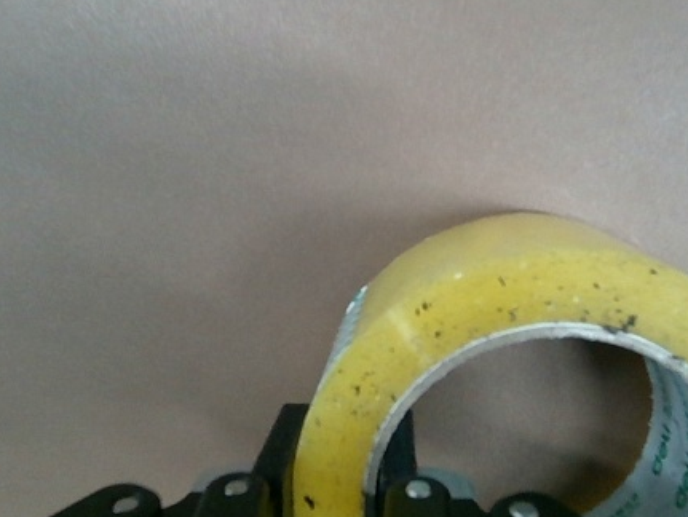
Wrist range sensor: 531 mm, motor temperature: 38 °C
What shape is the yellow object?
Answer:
A round ring
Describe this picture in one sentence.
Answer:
A roll of yellow packing tape with dark specks on its side sits against a plain brownish surface, with black gripper parts at the bottom edge.
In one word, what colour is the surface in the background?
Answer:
Brown
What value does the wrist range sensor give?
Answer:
The wrist range sensor reads 531 mm.
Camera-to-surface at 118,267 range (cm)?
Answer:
18.7 centimetres
